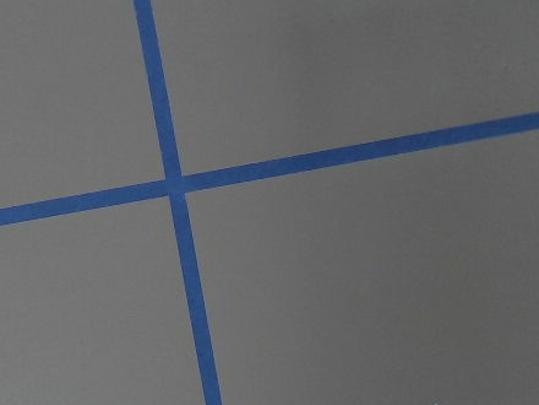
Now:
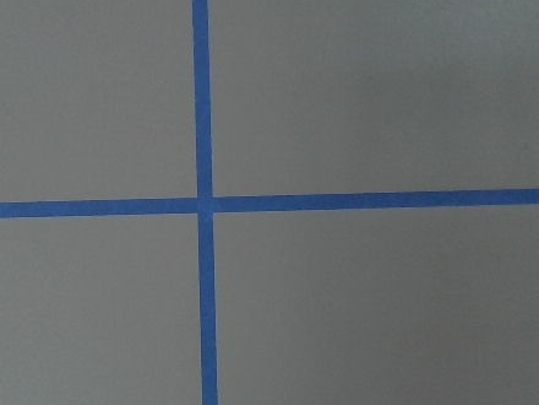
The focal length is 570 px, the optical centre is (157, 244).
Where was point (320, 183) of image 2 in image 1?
[294, 144]
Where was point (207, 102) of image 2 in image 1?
[161, 75]
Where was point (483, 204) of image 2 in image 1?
[470, 140]
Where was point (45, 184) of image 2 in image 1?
[2, 189]
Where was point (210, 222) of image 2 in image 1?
[183, 203]
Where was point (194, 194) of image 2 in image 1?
[161, 176]
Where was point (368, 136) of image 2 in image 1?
[338, 86]
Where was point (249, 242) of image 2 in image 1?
[227, 218]
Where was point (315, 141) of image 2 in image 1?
[282, 100]
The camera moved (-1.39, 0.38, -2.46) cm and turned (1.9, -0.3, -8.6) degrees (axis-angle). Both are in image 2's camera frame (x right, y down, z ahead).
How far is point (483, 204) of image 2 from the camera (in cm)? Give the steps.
Same point in image 1: (470, 140)
Lens distortion: small
Without the rotation = (470, 140) rotated by (-1.9, 0.3, 8.6) degrees = (483, 207)
Parallax in y = 207 - 204 = 3 px, too small to triangulate
Depth by eye ≈ 36.2 cm
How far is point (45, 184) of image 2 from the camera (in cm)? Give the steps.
Same point in image 1: (2, 189)
Lens distortion: small
Without the rotation = (2, 189) rotated by (-1.9, 0.3, 8.6) degrees = (14, 186)
Parallax in x = 14 - 45 = -31 px
Pixels from centre = 14 - 157 = -143 px
Depth = (focal length × move right - pixels from centre × move ahead) / parallax = (570 × (-1.39) - (-143) × (-2.46)) / (-31) = (-792.3 - 351.78) / (-31) = -1144.08 / (-31) = 36.9 cm
